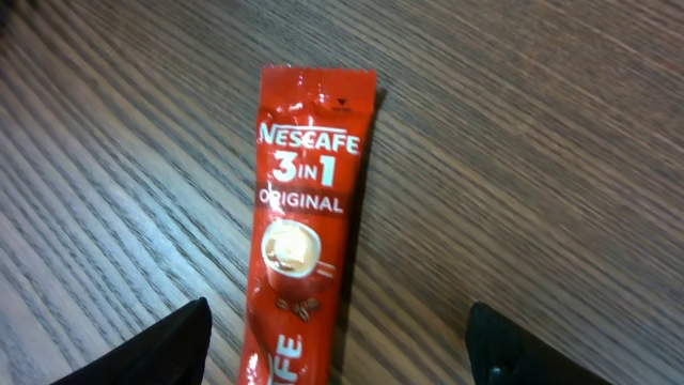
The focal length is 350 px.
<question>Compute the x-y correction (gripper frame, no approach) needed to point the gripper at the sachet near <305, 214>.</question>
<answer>left 0.010 m and up 0.023 m</answer>
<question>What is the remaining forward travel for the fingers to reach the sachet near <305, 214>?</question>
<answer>around 0.018 m</answer>
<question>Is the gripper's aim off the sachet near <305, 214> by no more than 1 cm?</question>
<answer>no</answer>
